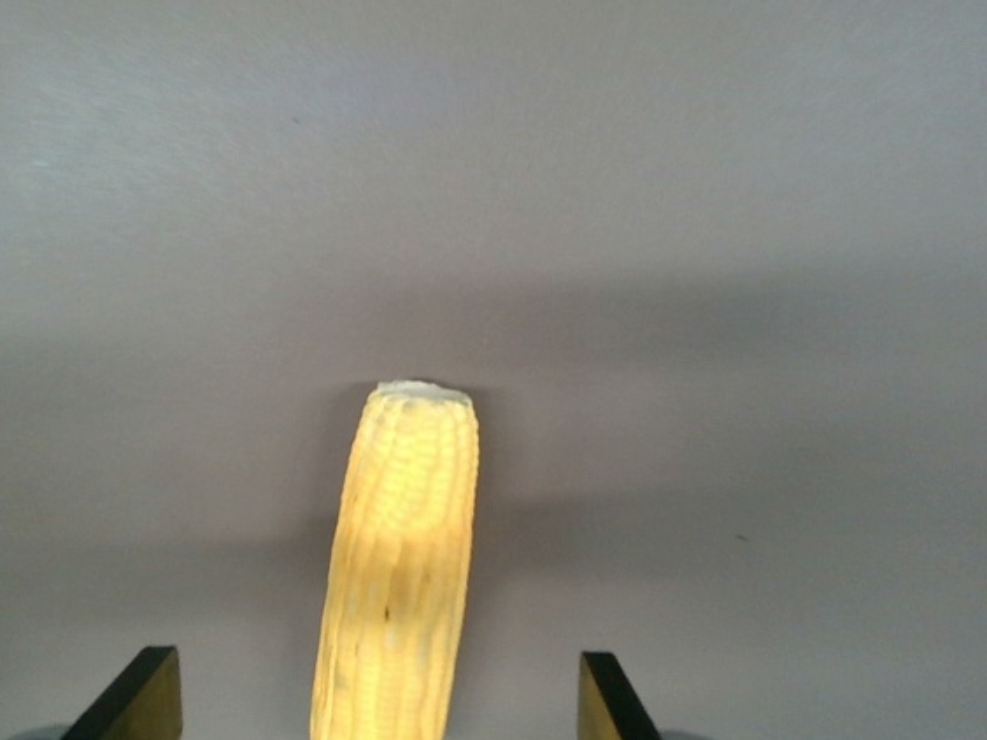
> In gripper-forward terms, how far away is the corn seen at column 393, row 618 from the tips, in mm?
Around 52 mm to go.
